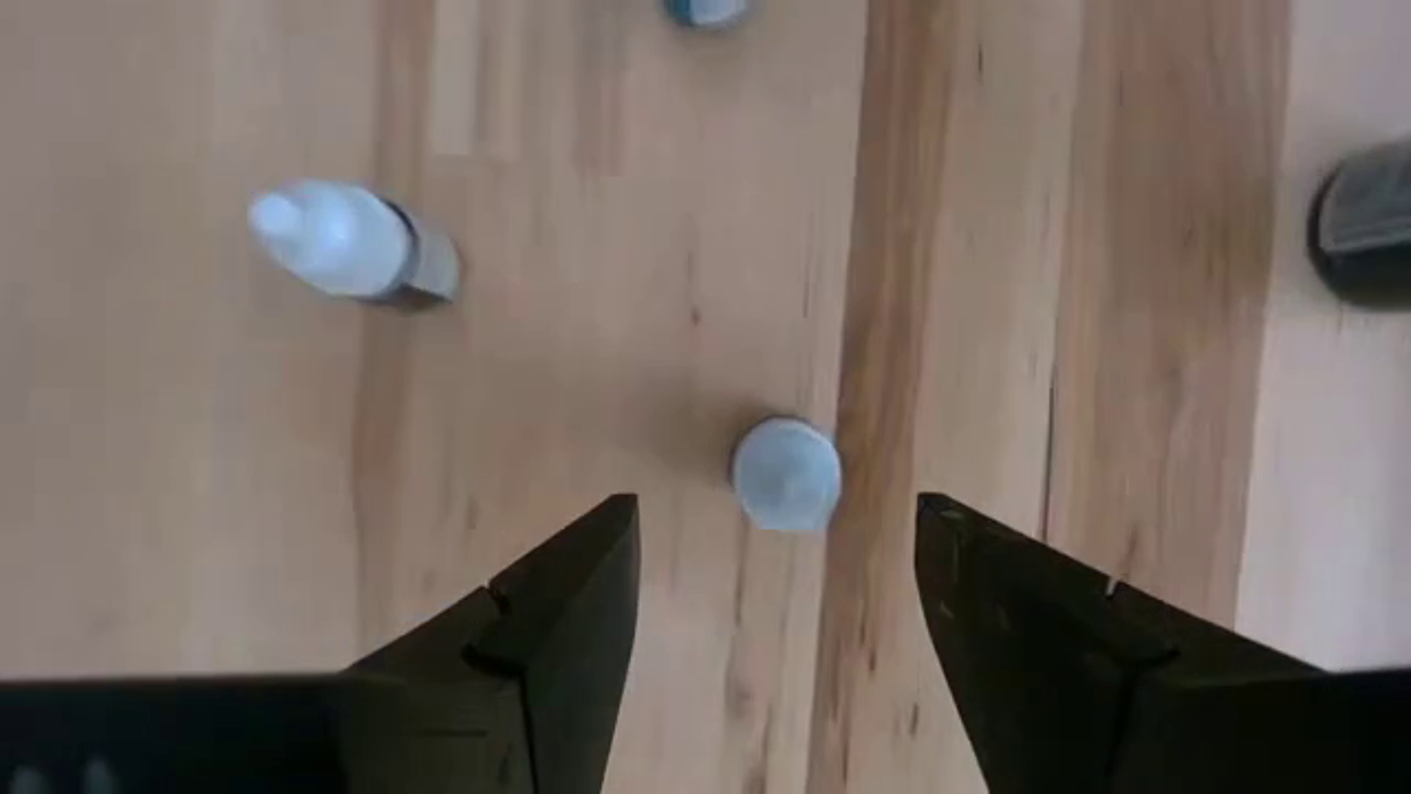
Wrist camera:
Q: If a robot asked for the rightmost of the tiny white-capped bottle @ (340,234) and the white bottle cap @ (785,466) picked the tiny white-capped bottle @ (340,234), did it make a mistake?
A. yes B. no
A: A. yes
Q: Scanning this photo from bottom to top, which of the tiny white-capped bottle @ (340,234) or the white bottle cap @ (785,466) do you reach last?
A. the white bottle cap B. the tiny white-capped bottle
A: B. the tiny white-capped bottle
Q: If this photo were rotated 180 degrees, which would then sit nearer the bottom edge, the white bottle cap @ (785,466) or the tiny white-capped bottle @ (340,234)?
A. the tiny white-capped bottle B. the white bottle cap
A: A. the tiny white-capped bottle
